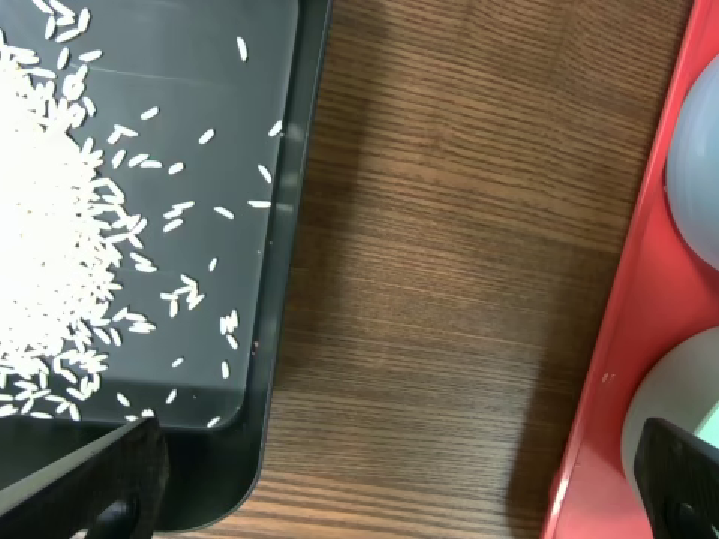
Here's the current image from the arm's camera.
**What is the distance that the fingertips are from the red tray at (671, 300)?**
16.2 cm

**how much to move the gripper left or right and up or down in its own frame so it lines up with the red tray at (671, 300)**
right by 11.4 cm and down by 3.0 cm

